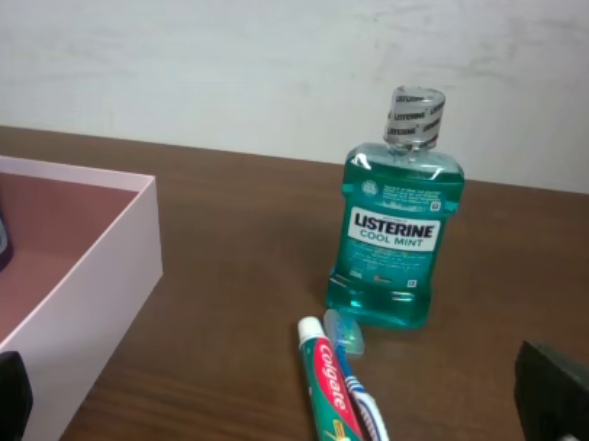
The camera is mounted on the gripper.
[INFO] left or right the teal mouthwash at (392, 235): right
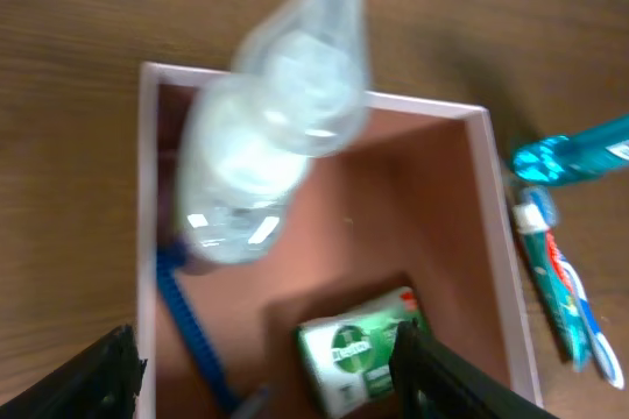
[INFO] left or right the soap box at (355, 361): right
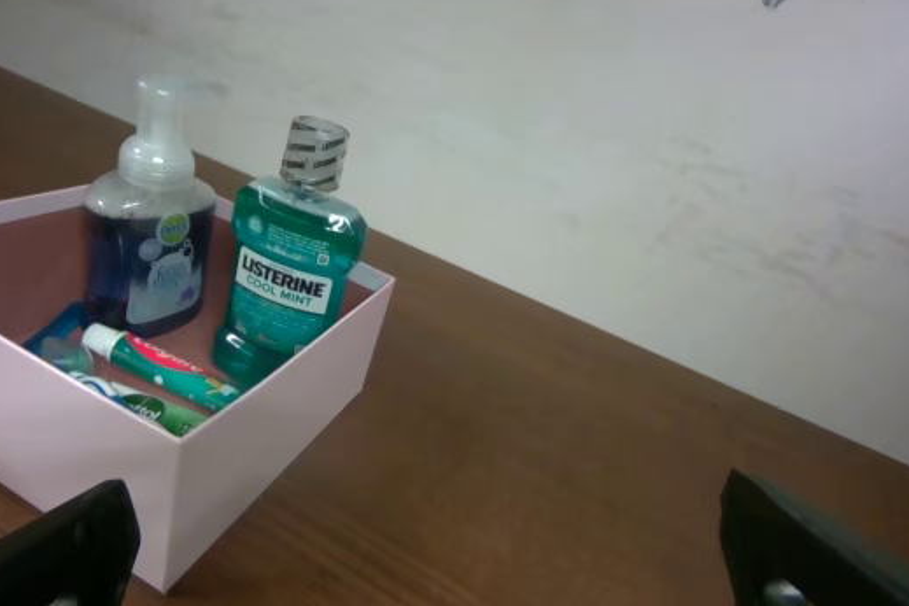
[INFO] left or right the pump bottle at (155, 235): left
